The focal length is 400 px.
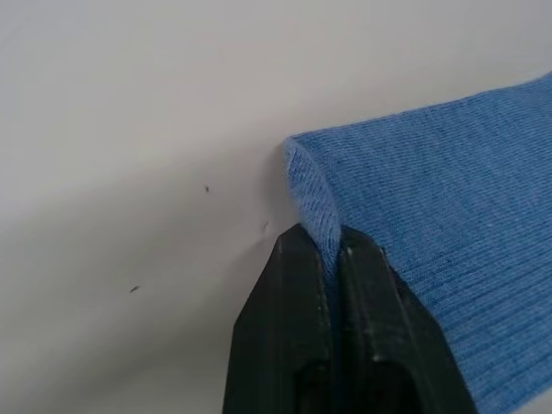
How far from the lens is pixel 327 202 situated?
91 millimetres

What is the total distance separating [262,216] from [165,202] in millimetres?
25

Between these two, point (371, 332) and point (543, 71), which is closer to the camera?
point (371, 332)

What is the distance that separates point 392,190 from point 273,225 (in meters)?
0.033

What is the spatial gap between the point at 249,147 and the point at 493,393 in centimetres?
8.5

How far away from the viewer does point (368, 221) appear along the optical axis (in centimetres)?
10.1

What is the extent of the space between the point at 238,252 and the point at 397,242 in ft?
0.133

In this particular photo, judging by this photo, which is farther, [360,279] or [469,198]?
[469,198]

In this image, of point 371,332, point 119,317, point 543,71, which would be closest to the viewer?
point 371,332

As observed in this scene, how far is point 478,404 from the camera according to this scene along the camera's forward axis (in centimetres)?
8.9

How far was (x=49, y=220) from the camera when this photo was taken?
3.79 inches

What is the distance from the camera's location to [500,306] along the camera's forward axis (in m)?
0.099

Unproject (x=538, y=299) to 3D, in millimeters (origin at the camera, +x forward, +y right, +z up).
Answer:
(103, 69, -24)

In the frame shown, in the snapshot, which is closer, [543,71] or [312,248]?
[312,248]

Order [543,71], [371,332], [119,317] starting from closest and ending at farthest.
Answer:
[371,332] < [119,317] < [543,71]

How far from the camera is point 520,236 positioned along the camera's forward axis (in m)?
0.110

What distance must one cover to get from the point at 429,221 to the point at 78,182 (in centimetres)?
9.1

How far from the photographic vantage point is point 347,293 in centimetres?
6.9

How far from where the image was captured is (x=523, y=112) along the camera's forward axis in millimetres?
130

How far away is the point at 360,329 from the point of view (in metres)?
0.062

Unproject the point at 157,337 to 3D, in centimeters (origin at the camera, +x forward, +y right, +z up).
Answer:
(9.2, -2.7, -3.0)

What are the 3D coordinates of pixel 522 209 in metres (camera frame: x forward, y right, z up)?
(0.114, 0.072, -0.001)

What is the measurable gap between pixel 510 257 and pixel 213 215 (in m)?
0.081
